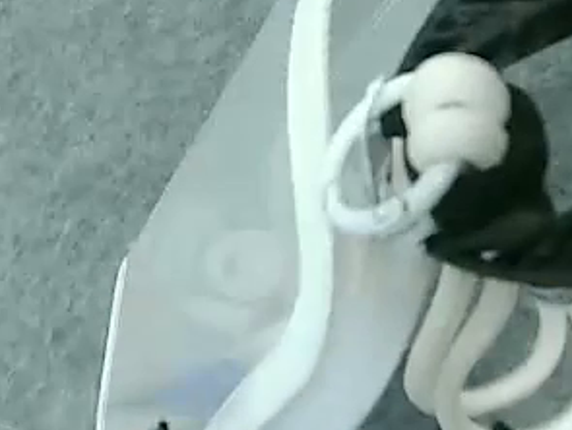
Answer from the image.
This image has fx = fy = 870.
[request] Find out if the spot at (31,212) is farther than 6.8 inches from the camera
[a] Yes [b] No
[reply] [a] Yes
[request] The spot at (51,254) and the spot at (381,223): which of them is farther from the lens?
[a] the spot at (51,254) [b] the spot at (381,223)
[reply] [a] the spot at (51,254)
[request] Compute the depth of the spot at (78,299) in camera coordinates.
[a] 27.9 inches [b] 13.9 inches [c] 3.4 inches [d] 6.9 inches
[reply] [b] 13.9 inches
[request] How far back from the lens is the spot at (78,130)?
[a] 15.9 inches [b] 8.5 inches
[reply] [a] 15.9 inches
